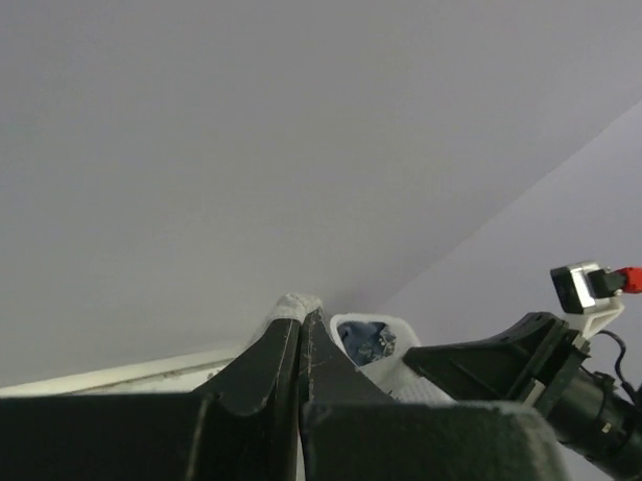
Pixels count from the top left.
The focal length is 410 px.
- how about point <145, 314>, is it farther than 60 centimetres from the camera
A) No B) Yes
- A)
- How much extra depth does point <301, 254> have over point <420, 39>?
A) 9 centimetres B) 20 centimetres C) 6 centimetres D) 13 centimetres
- B)
- Give me the direct distance from point <145, 314> to point <182, 377>.
A) 7 centimetres B) 16 centimetres C) 11 centimetres
- B)
- Verify: point <182, 377> has smaller depth from the camera than point <616, 454>.
A) No B) Yes
- A)
- What distance separates point <359, 270> from point <599, 104>?
A) 28 centimetres B) 45 centimetres
- B)
- Let me know whether point <599, 104> is farther from the camera than 100 centimetres.
A) No B) Yes
- A)
- the depth at point <359, 270>?
A) 291 centimetres B) 141 centimetres C) 68 centimetres D) 33 centimetres
- C)
